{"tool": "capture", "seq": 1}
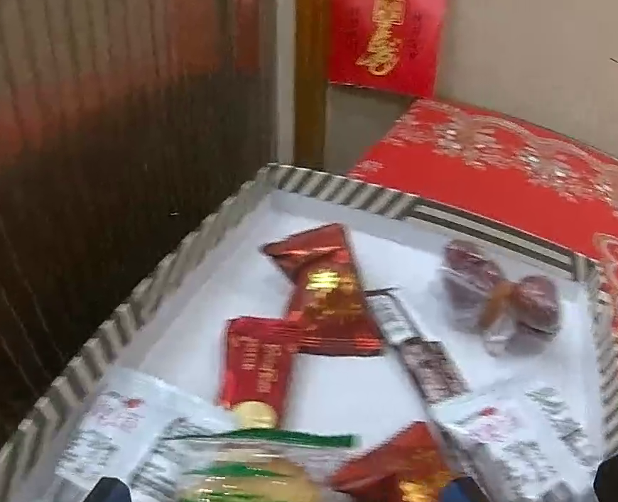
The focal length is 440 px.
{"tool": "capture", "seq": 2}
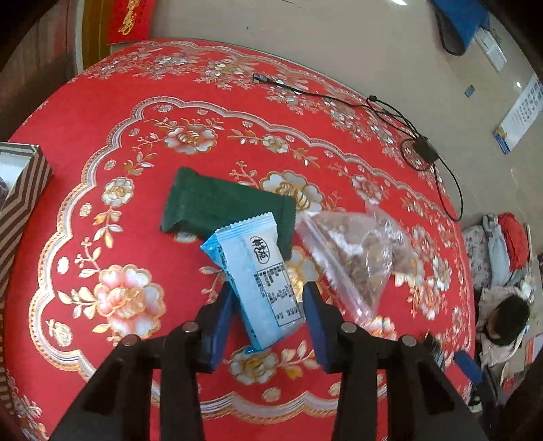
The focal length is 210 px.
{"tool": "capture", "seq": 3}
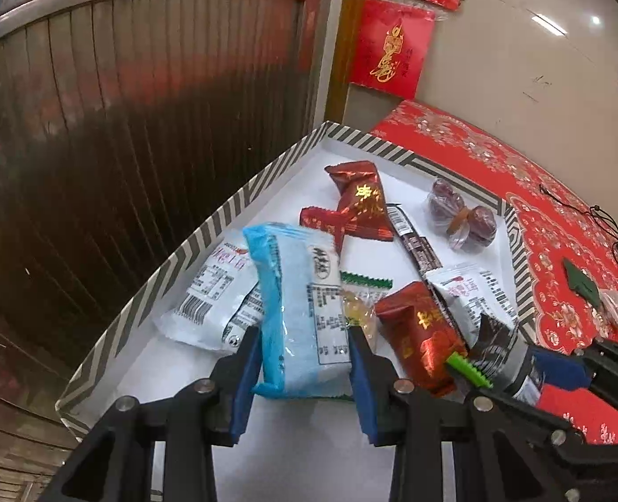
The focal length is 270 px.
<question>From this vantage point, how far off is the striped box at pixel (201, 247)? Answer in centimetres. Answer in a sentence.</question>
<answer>The camera is separated from the striped box at pixel (201, 247) by 15.5 cm.</answer>
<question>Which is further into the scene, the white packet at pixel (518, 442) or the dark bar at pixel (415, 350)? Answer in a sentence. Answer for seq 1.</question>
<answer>For the white packet at pixel (518, 442) versus the dark bar at pixel (415, 350), the deeper object is the dark bar.</answer>
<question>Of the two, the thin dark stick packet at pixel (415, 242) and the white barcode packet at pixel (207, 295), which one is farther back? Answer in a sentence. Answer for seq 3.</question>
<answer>Of the pair the thin dark stick packet at pixel (415, 242) and the white barcode packet at pixel (207, 295), the one farther out is the thin dark stick packet.</answer>
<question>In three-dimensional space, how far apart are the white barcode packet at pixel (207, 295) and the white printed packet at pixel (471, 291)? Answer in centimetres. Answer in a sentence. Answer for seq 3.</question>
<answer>The actual distance between the white barcode packet at pixel (207, 295) and the white printed packet at pixel (471, 291) is close to 16.4 cm.</answer>
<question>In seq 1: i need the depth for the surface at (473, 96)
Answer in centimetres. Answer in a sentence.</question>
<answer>The estimated depth of the surface at (473, 96) from the camera is 64.2 cm.</answer>
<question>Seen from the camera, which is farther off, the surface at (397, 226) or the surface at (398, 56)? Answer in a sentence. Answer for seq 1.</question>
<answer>Checking the surface at (397, 226) against the surface at (398, 56), the farther from the camera turns out to be the surface at (398, 56).</answer>
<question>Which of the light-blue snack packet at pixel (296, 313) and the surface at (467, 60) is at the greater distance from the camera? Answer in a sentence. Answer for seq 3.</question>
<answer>Given the light-blue snack packet at pixel (296, 313) and the surface at (467, 60), the farther one from the lens is the surface at (467, 60).</answer>
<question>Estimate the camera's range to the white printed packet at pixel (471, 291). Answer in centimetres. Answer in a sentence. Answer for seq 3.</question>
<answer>From the look of it, the white printed packet at pixel (471, 291) is 15.6 cm from the camera.</answer>
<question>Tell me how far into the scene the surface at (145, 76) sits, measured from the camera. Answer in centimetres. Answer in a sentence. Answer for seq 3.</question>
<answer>The estimated depth of the surface at (145, 76) from the camera is 20.7 cm.</answer>
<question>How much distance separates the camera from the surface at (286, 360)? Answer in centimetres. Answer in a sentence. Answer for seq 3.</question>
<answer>Seen from the camera, the surface at (286, 360) lies at a depth of 8.8 cm.</answer>
